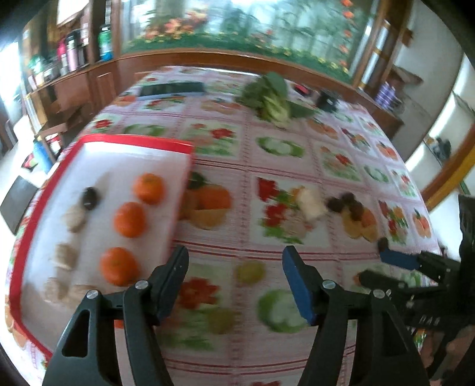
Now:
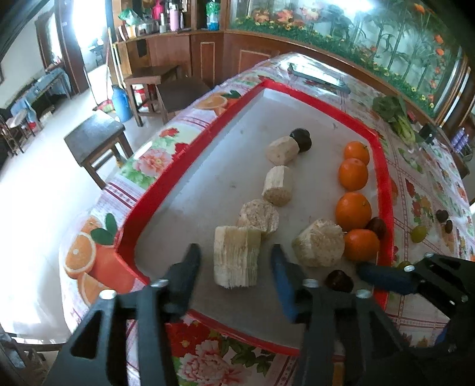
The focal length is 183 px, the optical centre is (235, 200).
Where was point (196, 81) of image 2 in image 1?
hidden
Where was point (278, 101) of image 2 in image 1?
[98, 151]
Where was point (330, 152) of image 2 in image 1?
[126, 194]
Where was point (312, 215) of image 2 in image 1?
[93, 273]
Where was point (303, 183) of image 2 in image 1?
[89, 243]
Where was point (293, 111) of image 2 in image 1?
[107, 156]
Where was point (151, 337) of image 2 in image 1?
on the gripper
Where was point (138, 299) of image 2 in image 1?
on the gripper
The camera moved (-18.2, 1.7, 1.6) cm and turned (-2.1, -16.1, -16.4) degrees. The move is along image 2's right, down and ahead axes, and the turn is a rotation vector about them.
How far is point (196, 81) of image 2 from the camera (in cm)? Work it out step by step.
In image 1: hidden, so can't triangulate
Estimated depth ≈ 85.1 cm
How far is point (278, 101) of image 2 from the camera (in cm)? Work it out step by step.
In image 1: (98, 151)
Lens distortion: too large to triangulate
Estimated depth ≈ 24.8 cm
